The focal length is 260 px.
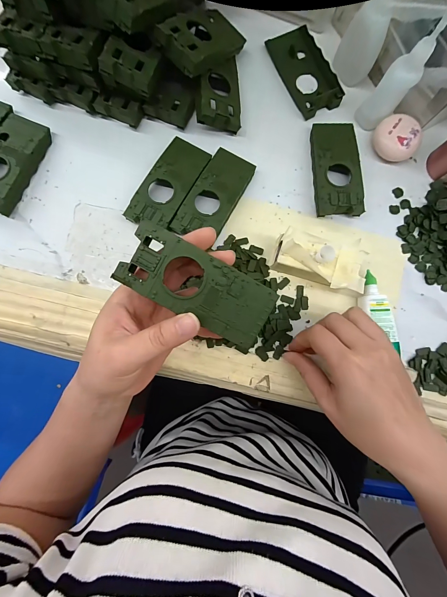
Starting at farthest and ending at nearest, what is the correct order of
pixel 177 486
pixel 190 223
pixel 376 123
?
1. pixel 376 123
2. pixel 190 223
3. pixel 177 486

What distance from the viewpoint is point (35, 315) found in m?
0.264

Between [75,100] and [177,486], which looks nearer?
[177,486]

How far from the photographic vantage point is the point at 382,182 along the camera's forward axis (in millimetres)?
298

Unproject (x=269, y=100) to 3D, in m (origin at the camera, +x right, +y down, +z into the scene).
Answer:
(0.053, -0.227, 0.303)

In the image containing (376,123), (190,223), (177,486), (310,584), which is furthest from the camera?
(376,123)

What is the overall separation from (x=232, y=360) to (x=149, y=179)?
203 mm

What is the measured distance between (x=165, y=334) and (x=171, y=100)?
255 mm

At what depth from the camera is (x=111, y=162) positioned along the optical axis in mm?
289

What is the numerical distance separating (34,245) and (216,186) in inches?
7.96

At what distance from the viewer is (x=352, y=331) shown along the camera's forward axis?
22.0 cm

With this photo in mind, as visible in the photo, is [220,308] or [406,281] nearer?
[220,308]

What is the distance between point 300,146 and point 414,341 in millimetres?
246

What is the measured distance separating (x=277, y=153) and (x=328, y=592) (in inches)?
14.40

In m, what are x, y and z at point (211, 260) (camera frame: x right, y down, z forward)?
(-0.008, -0.025, 0.176)

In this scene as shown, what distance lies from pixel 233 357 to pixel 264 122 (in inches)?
10.43

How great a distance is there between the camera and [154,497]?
18.8cm

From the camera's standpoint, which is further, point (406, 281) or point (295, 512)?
point (406, 281)

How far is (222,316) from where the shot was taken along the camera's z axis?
0.182 meters

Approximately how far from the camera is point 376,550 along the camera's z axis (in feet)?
0.625

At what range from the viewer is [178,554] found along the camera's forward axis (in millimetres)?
161

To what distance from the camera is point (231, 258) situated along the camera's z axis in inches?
7.61

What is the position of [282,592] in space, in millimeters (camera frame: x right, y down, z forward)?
(35, 172, 155)
